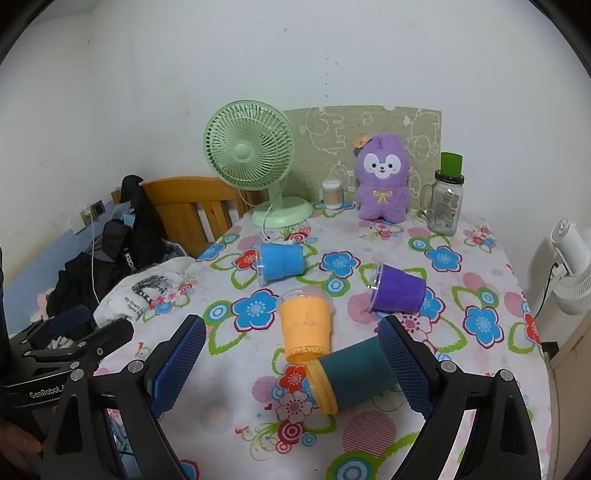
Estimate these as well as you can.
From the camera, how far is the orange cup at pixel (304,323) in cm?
Its depth is about 25.5 cm.

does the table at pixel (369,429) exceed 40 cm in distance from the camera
no

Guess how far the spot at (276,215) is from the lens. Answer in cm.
Maybe 60.9 cm.

